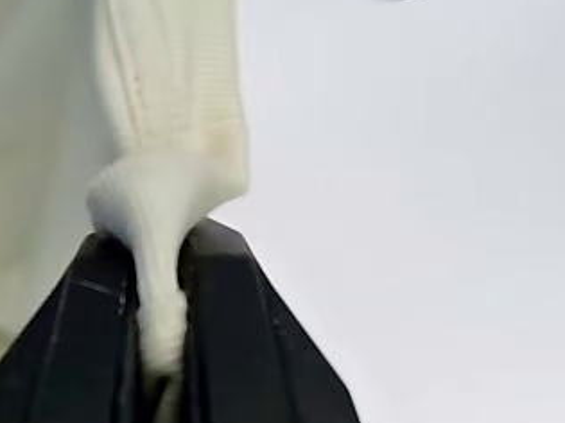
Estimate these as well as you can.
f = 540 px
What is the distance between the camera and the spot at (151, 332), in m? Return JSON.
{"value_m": 0.067}
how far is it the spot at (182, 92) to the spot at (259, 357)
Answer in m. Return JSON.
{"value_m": 0.056}
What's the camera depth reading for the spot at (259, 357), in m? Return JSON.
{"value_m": 0.063}
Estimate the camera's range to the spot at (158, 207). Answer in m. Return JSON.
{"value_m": 0.076}
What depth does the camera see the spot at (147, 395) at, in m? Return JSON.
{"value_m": 0.065}
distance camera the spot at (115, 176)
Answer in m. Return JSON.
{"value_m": 0.079}
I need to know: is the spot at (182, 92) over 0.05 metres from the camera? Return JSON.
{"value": true}
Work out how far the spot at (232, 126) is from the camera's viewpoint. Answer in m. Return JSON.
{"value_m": 0.107}
